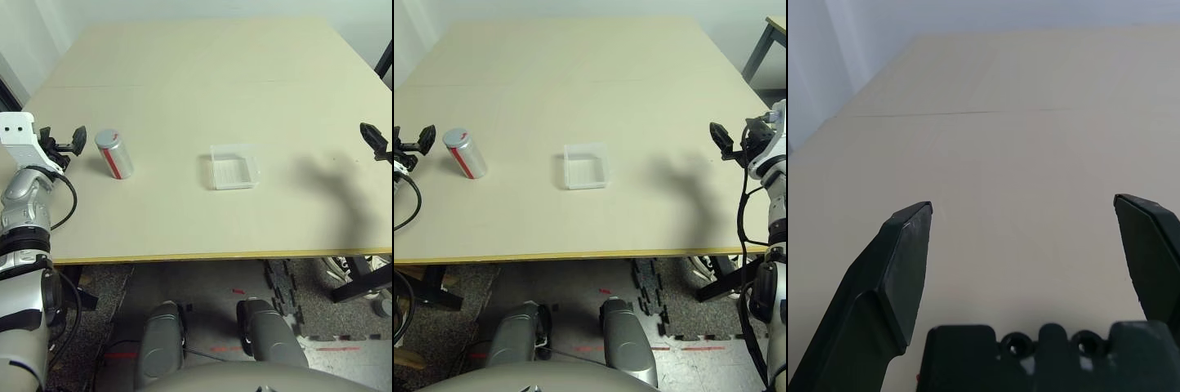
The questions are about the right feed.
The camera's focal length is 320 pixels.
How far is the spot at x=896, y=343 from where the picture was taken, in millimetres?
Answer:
Approximately 88 mm
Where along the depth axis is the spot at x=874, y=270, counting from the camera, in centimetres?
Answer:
Approximately 8.3 cm
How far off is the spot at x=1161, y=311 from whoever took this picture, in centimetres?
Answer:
Approximately 8.5 cm
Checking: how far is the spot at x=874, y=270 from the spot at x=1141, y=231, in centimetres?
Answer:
Approximately 7.9 cm
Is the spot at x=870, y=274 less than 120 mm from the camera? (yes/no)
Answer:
Yes
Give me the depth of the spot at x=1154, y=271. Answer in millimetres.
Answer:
Approximately 90 mm
